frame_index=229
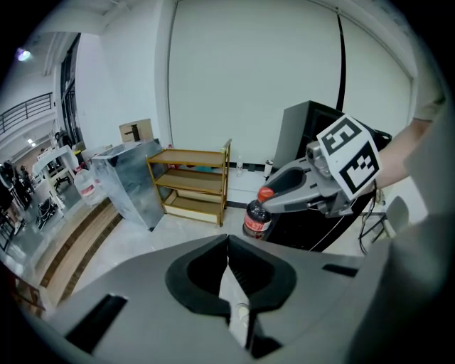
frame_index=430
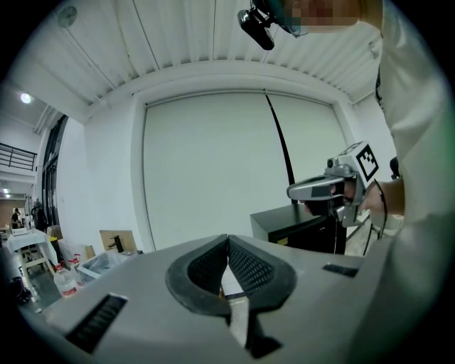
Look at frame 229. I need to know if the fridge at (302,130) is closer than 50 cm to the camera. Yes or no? yes
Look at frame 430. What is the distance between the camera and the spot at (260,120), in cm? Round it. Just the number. 132
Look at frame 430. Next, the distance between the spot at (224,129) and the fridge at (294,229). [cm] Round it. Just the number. 126
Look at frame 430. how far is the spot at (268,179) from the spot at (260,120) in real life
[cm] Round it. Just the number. 80
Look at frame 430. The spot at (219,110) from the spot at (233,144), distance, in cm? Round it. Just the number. 53
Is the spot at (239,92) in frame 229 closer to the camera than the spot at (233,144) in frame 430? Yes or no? yes
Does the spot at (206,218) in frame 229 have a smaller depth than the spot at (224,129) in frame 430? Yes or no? yes
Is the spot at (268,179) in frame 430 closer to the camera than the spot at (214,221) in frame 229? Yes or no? no
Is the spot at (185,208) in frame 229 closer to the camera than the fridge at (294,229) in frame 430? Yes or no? no
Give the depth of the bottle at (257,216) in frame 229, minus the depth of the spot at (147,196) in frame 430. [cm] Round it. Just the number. -87
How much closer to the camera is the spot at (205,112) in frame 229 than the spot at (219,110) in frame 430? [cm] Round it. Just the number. 31
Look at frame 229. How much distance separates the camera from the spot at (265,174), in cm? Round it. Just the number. 119
